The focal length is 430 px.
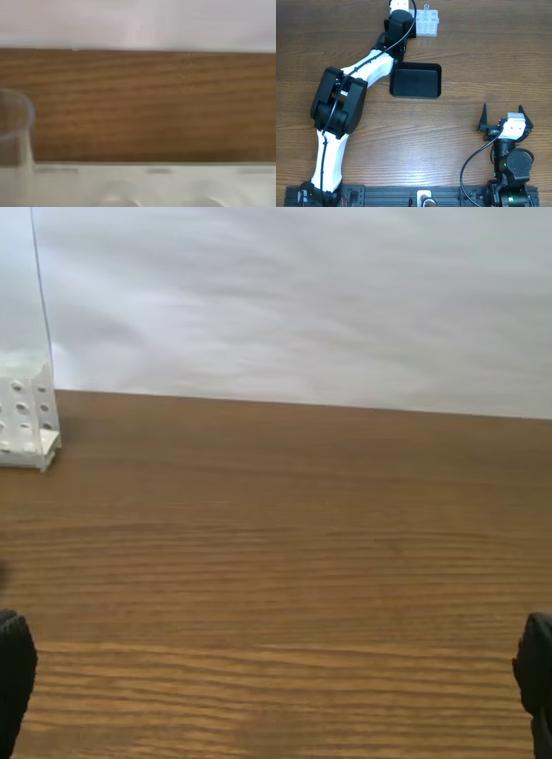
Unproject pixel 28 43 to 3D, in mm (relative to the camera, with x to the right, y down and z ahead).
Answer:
(-71, -40, 275)

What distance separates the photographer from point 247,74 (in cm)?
31.9

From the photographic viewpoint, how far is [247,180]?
0.485 ft

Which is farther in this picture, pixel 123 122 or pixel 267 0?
pixel 267 0

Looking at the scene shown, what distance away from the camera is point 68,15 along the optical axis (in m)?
0.268

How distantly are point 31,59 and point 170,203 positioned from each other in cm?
17.0

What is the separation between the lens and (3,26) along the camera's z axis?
10.31 inches

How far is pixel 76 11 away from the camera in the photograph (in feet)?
0.878

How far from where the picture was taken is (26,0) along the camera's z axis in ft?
0.829

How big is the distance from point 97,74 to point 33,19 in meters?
0.055

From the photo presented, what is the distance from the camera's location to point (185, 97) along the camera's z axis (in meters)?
0.291

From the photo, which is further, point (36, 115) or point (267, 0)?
point (267, 0)

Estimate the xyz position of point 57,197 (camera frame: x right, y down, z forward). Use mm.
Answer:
(-24, 28, 129)

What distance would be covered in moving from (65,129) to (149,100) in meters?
0.060

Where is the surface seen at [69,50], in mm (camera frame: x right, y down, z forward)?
(-46, -36, 290)

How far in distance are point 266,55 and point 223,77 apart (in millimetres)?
45

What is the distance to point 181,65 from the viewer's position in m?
0.308

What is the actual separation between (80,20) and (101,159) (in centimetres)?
9.1

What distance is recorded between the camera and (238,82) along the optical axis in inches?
12.26

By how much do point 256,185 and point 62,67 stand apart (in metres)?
0.162
